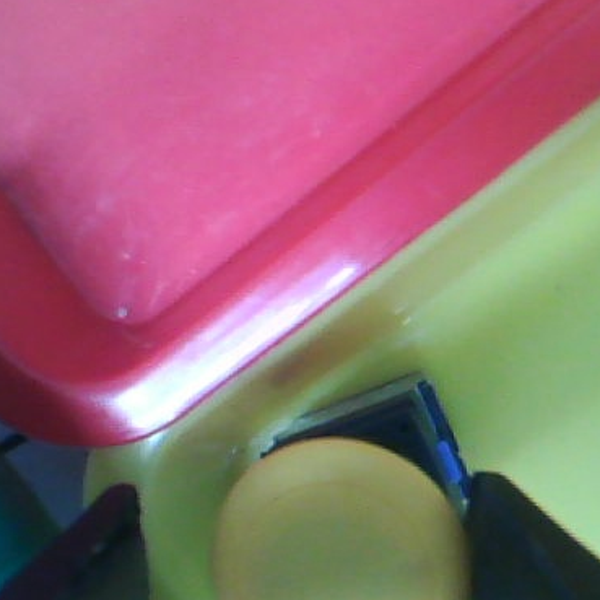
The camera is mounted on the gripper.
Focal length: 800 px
The Euclidean distance from the gripper fingertips to the yellow button is 0.6 cm.
The alignment correction needed for the red tray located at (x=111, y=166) in the gripper frame is 4.9 cm to the left and 3.8 cm up.
The remaining forward travel before the fingers are even with the red tray is 9.7 cm.
